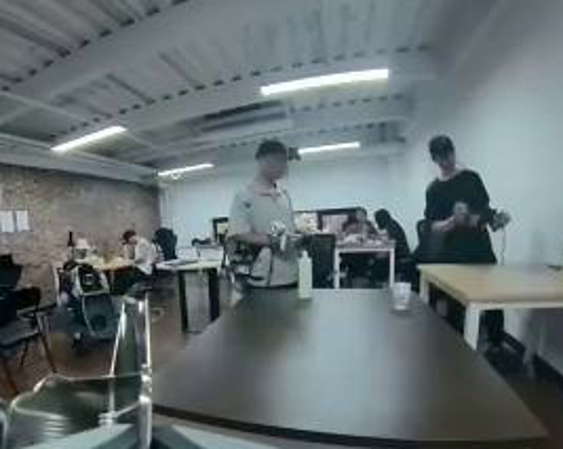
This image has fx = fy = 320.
(1) Compared with the spot at pixel (424, 410), is the spot at pixel (414, 306) farther from the camera? Yes or no?
Solution: yes
(2) what depth is the table @ (344, 359) at
(in metres) Tell me briefly.
Solution: Roughly 0.80m from the viewpoint.
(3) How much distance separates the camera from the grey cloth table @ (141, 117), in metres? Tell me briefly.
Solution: I can't see the grey cloth table here.
